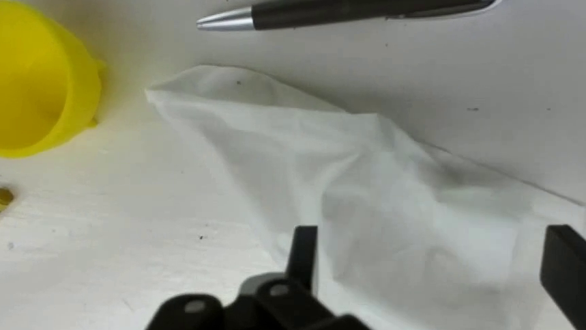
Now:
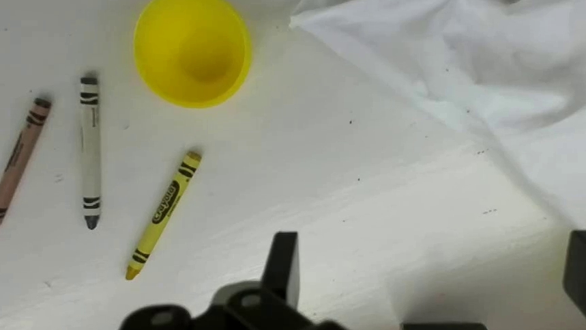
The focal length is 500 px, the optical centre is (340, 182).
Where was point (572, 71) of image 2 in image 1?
[502, 302]
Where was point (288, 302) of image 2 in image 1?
on the gripper
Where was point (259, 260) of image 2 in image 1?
out of view
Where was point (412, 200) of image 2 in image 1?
out of view
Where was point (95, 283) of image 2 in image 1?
out of view
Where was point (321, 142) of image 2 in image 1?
[155, 245]
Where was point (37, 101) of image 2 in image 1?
out of view
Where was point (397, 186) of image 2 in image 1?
out of view
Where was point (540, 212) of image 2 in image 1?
out of view
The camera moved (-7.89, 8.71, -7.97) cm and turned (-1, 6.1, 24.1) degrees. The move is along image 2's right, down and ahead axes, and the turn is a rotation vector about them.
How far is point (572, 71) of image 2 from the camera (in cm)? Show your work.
Same point in image 1: (502, 302)
Lens distortion: small
Without the rotation = (502, 302) rotated by (1, -6.1, -24.1) degrees = (477, 226)
Parallax in y = 226 - 71 = 155 px
Pixels from centre = 226 - 182 = 44 px
Depth = (focal length * move down - pixels from centre * move ahead) / parallax = (500 * 8.71 - 44 * (-7.97)) / 155 = (4355 - (-350.68)) / 155 = 4705.68 / 155 = 30.4 cm
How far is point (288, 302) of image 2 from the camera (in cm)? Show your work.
Same point in image 1: it moves with the camera, so can't triangulate
Depth by eye ≈ 12.9 cm
